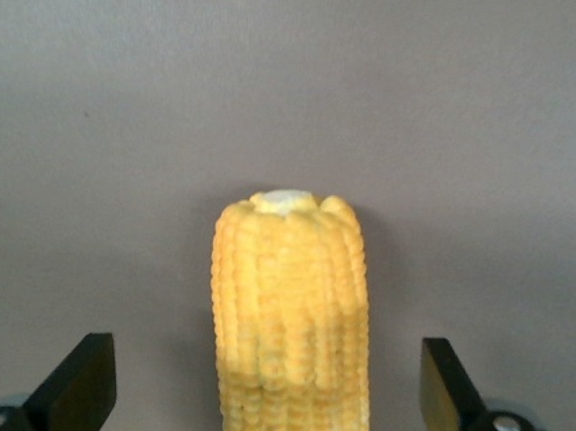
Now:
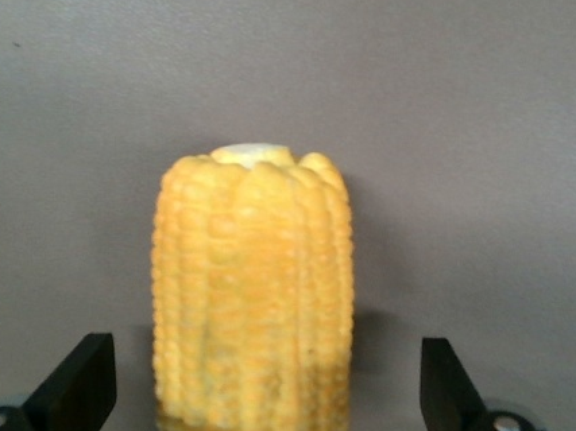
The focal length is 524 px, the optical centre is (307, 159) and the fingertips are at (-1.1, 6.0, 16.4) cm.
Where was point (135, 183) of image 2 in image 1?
[190, 220]
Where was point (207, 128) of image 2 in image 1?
[244, 174]
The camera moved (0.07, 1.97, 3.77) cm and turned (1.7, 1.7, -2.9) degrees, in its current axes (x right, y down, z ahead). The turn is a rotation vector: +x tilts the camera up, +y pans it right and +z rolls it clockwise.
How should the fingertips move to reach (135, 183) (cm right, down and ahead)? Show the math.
Match in image 1: (190, 220)
Lens distortion: small
Corrected for the turn = (190, 220) rotated by (-1.7, -1.7, 2.9) degrees = (170, 230)
Shift in y = 230 − 183 = 47 px
Pixels from centre = 230 − 159 = 71 px
Depth = (focal length × move down − pixels from centre × move ahead) ÷ shift = (524 × 1.97 − 71 × 3.77) ÷ 47 = (1032.28 − 267.67) ÷ 47 = 764.61 ÷ 47 = 16.3 cm
Right of the camera = (x − centre x) × depth ÷ focal length = (135 − 307) × 16.3 ÷ 524 = -5.4 cm
Down from the camera = (y − centre y) × depth ÷ focal length = (183 − 159) × 16.3 ÷ 524 = 0.7 cm
Offset = (right, down, depth) − fingertips = (-5.4, 0.7, 16.3) − (-1.1, 6.0, 16.4) = (-4.3, -5.3, -0.1) cm
Would the fingertips close on that exact spot? no
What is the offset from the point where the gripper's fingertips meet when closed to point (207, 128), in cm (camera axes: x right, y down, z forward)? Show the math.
Match in image 1: (244, 174)
Lens distortion: small
Corrected for the turn = (244, 174) rotated by (-1.7, -1.7, 2.9) degrees = (227, 186)
Shift in y = 186 − 128 = 58 px
Pixels from centre = 186 − 159 = 27 px
Depth = (focal length × move down − pixels from centre × move ahead) ÷ shift = (524 × 1.97 − 27 × 3.77) ÷ 58 = (1032.28 − 101.79) ÷ 58 = 930.49 ÷ 58 = 16.0 cm
Right of the camera = (x − centre x) × depth ÷ focal length = (207 − 307) × 16.0 ÷ 524 = -3.1 cm
Down from the camera = (y − centre y) × depth ÷ focal length = (128 − 159) × 16.0 ÷ 524 = -0.9 cm
Offset = (right, down, depth) − fingertips = (-3.1, -0.9, 16.0) − (-1.1, 6.0, 16.4) = (-2.0, -6.9, -0.4) cm
Would the fingertips close on that exact spot? no
